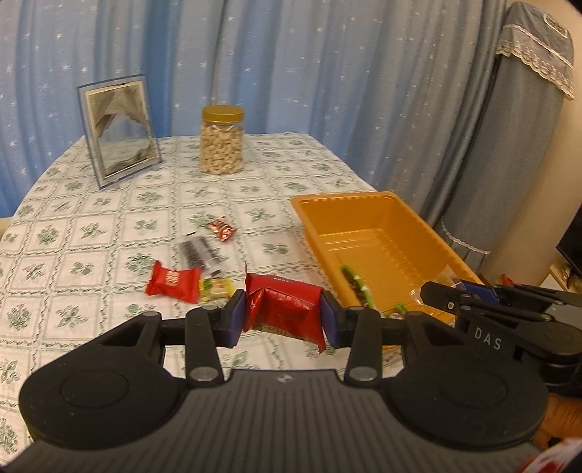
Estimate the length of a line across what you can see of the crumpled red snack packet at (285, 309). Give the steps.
Physical size ≈ 3.1 cm
Edges: (280, 334), (293, 280)
Apparent size = sqrt((293 - 280)^2 + (334 - 280)^2) = 56 px
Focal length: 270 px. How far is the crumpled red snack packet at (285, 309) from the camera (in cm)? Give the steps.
Depth = focal length * physical size / apparent size = 270 * 3.1 / 56 = 14.9 cm
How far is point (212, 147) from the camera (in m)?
0.541
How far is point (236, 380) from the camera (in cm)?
5.8
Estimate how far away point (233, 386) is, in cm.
5.6
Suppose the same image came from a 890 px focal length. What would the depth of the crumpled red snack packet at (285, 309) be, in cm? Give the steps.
Depth = focal length * physical size / apparent size = 890 * 3.1 / 56 = 49.3 cm
